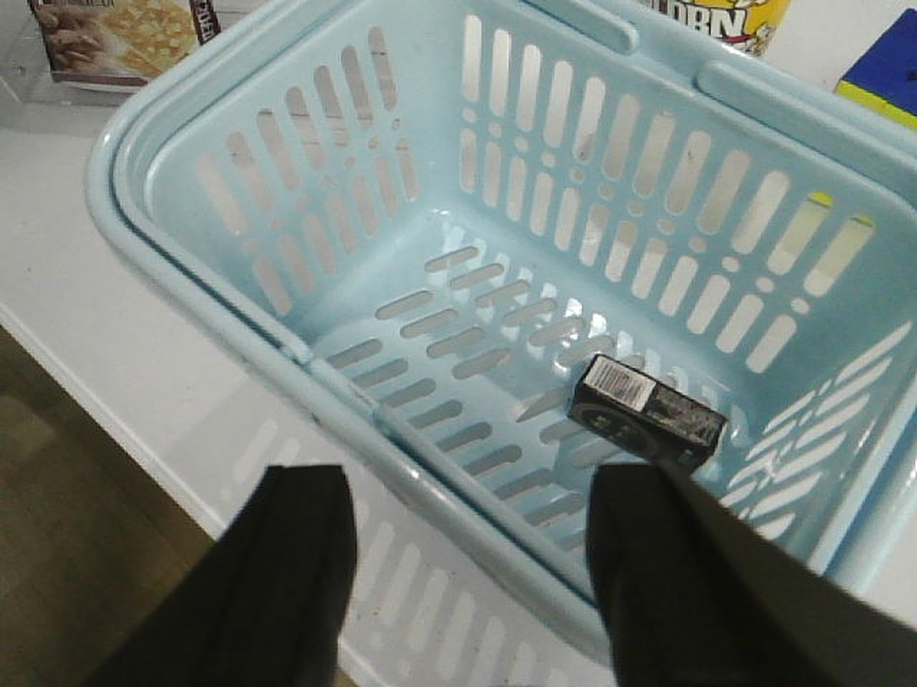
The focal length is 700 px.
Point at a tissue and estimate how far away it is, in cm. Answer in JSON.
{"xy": [646, 414], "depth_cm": 35.4}
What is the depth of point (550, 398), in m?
0.417
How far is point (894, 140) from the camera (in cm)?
27.3
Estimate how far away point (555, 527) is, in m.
0.379
